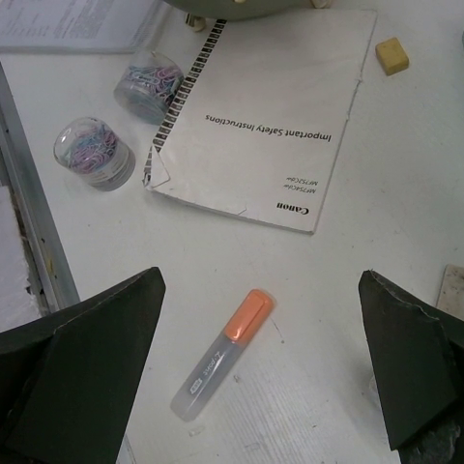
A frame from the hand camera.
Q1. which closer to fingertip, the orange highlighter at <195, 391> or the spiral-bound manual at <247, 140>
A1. Go with the orange highlighter.

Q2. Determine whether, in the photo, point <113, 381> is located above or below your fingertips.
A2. In the photo, point <113, 381> is below the fingertips.

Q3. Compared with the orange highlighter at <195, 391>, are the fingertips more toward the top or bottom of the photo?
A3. The fingertips are closer to the top edge than the orange highlighter at <195, 391>.

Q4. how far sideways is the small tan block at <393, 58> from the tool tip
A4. From here, 4.6 in right.

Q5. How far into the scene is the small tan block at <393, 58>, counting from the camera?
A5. The camera is 14.3 in from the small tan block at <393, 58>.

